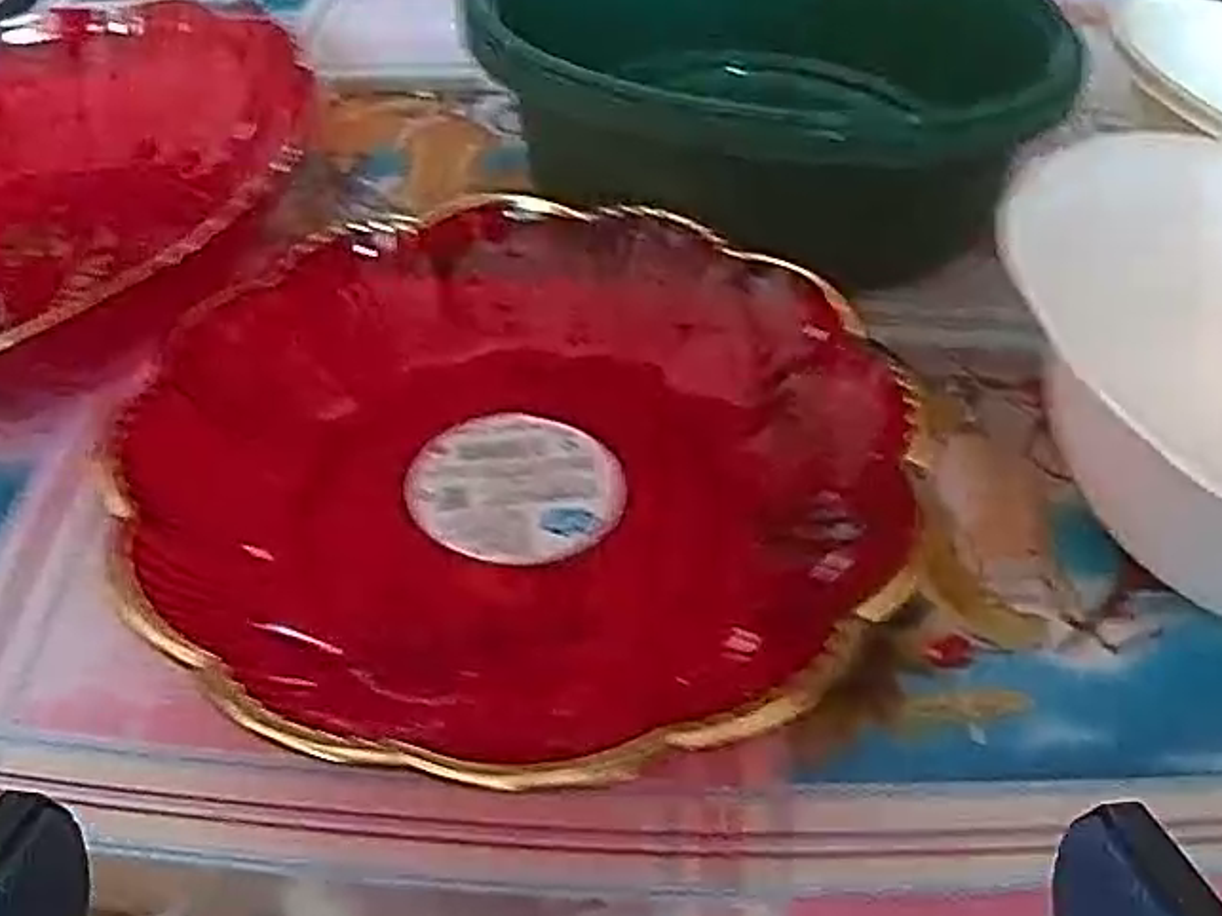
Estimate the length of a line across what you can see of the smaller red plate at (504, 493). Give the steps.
True span ≈ 15.1 cm
Edges: (114, 509), (909, 478)
Span in pixels = √((909 − 114)² + (509 − 478)²) = 796 px
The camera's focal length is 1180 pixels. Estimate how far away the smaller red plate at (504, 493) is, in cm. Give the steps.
Depth = focal length × true span / span in pixels = 1180 × 15.1 / 796 = 22.4 cm
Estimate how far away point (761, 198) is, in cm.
26.5
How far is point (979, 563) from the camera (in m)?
0.23
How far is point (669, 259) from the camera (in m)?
0.27
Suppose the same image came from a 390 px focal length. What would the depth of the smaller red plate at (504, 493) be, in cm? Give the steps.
Depth = focal length × true span / span in pixels = 390 × 15.1 / 796 = 7.4 cm
